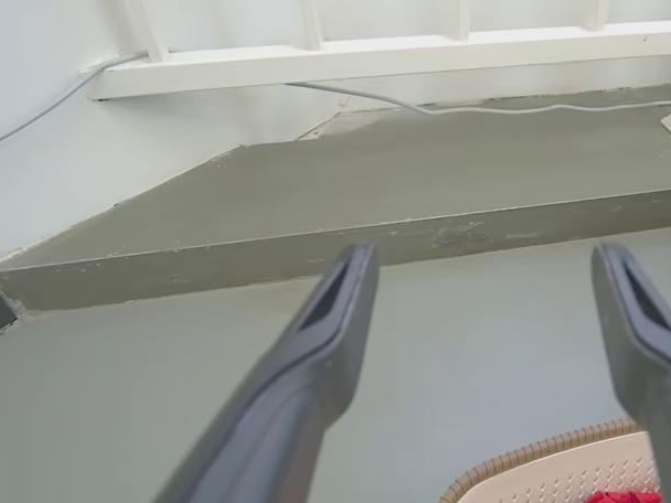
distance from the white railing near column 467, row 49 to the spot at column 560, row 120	27.0 centimetres
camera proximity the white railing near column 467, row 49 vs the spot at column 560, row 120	The white railing near column 467, row 49
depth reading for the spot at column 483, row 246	72.4 centimetres
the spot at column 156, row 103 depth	78.5 centimetres
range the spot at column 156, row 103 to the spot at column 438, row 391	53.3 centimetres
